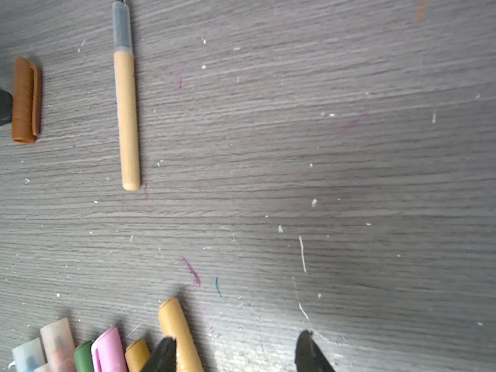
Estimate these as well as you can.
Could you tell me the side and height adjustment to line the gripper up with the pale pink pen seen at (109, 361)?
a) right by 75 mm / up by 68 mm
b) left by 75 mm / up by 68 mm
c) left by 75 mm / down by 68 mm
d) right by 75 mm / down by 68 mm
c
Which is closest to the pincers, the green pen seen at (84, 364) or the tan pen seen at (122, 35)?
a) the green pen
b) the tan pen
a
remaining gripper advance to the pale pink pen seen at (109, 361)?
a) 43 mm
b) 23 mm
a
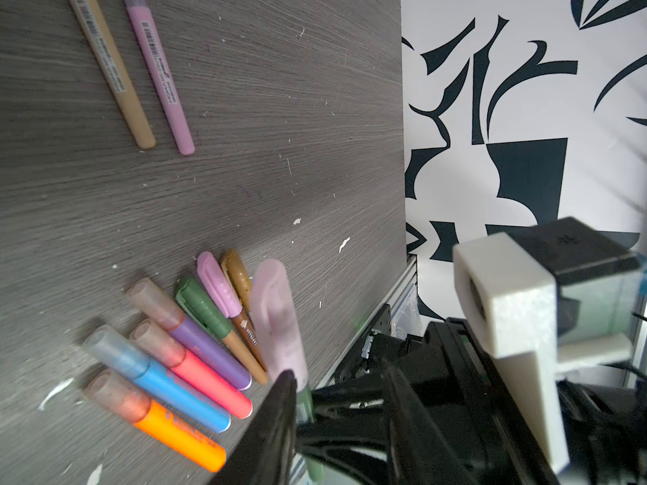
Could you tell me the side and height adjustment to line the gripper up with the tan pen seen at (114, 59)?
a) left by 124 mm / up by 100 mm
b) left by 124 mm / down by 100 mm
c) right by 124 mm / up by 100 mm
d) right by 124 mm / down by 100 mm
a
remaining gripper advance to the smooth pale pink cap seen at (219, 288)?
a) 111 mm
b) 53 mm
a
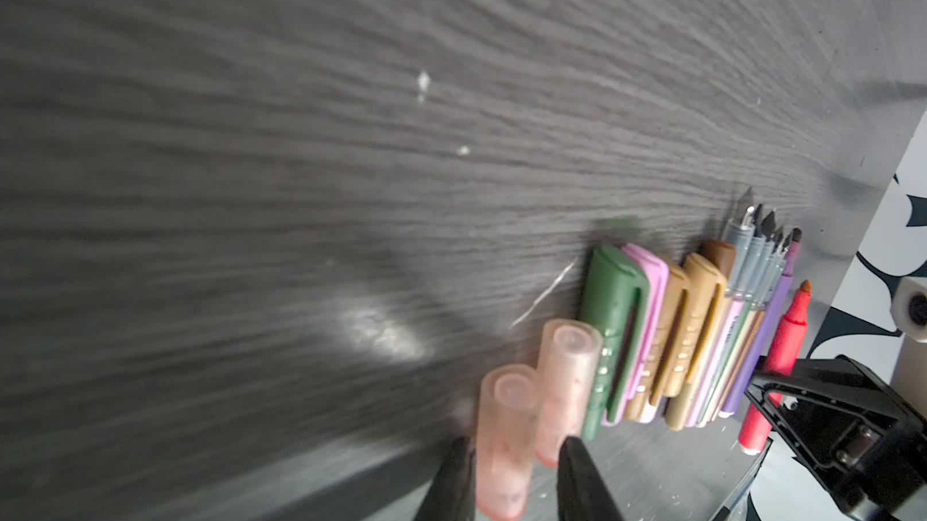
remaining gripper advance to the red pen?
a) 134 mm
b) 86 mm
a
